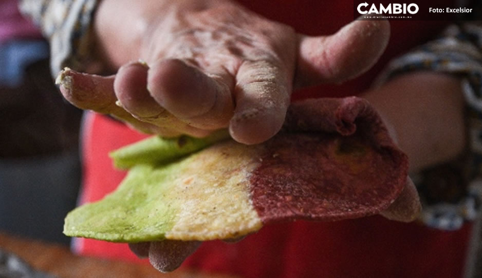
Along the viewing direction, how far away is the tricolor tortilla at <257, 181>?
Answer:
about 31.9 centimeters
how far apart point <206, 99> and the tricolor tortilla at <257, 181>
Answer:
about 4.3 centimeters
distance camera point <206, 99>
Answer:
about 29.8 centimeters
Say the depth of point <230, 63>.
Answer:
about 35.5 centimeters
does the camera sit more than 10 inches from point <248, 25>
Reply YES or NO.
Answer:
YES
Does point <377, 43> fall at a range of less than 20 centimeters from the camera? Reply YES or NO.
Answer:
NO
